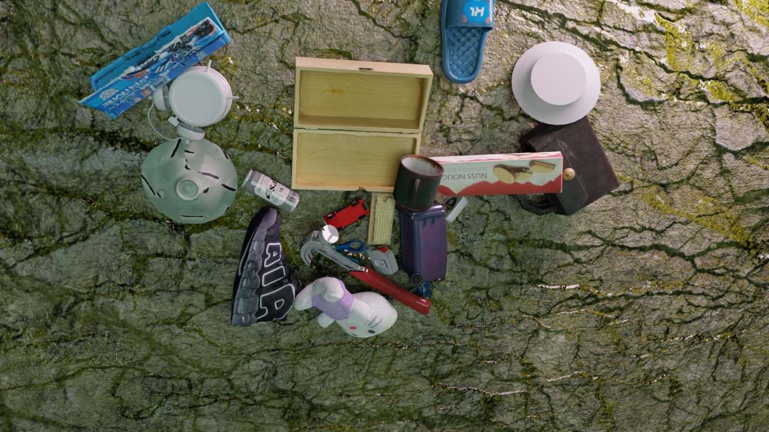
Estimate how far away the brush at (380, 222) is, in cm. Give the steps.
Opposite edges: (384, 192), (379, 245)
True size across the view ≈ 10.9 cm
Apparent size = sqrt((384 - 379)^2 + (245 - 192)^2) = 53 px
Focal length ≈ 550 px
Depth = focal length * true size / apparent size = 550 * 10.9 / 53 = 113.1 cm
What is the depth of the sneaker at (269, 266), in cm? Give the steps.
Opposite edges: (269, 206), (260, 322)
True size across the view ≈ 23.1 cm
Apparent size = sqrt((269 - 260)^2 + (322 - 206)^2) = 116 px
Depth = focal length * true size / apparent size = 550 * 23.1 / 116 = 109.5 cm
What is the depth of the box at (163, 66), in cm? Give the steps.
Opposite edges: (84, 105), (218, 17)
True size across the view ≈ 26.4 cm
Apparent size = sqrt((218 - 84)^2 + (105 - 17)^2) = 160 px
Depth = focal length * true size / apparent size = 550 * 26.4 / 160 = 90.8 cm
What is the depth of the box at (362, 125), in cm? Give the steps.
Opposite edges: (294, 124), (424, 124)
True size across the view ≈ 24.7 cm
Apparent size = 424 - 294 = 130 px
Depth = focal length * true size / apparent size = 550 * 24.7 / 130 = 104.5 cm
